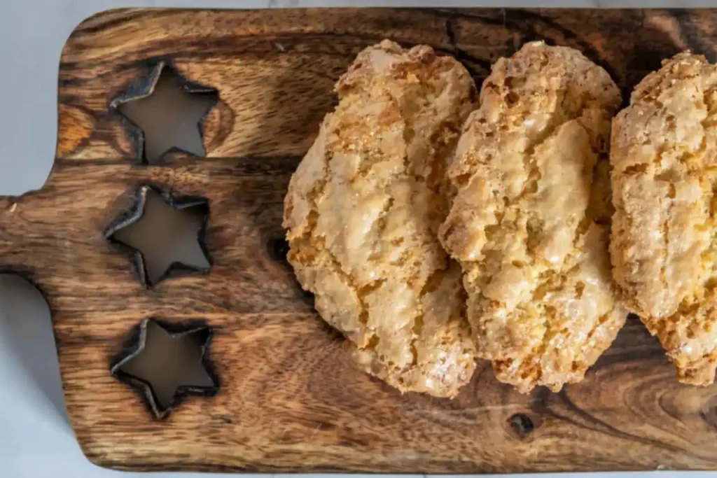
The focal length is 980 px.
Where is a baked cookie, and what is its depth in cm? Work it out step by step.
Position in the image: (387, 218)
Edge pixels: (381, 43), (393, 385)
Size in the image = √((393 − 381)² + (385 − 43)²) = 342 px
True size ≈ 10.5 cm
Depth = focal length × true size / size in the image = 980 × 10.5 / 342 = 30.1 cm
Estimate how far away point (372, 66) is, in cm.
30.5
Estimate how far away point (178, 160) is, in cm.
32.7
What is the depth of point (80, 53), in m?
0.328
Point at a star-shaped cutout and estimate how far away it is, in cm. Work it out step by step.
Position in the image: (167, 364)
Edge pixels: (113, 361), (210, 365)
Size in the image = √((210 − 113)² + (365 − 361)²) = 97 px
True size ≈ 3.4 cm
Depth = focal length × true size / size in the image = 980 × 3.4 / 97 = 34.4 cm
